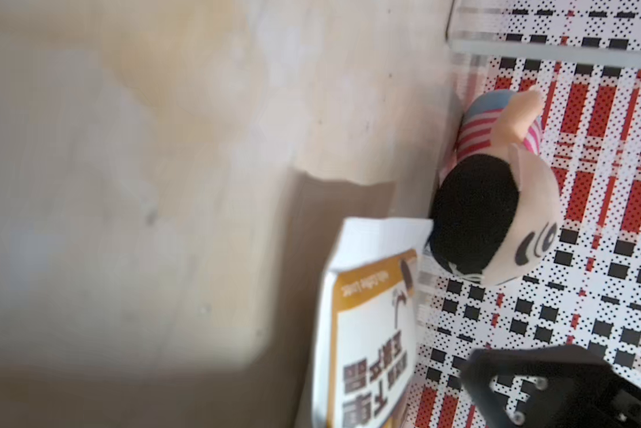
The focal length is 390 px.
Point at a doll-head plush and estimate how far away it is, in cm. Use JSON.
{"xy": [495, 203], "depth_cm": 28.5}
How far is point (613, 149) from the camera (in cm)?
55.0
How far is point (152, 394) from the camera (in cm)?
6.1
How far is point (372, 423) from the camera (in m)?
0.112
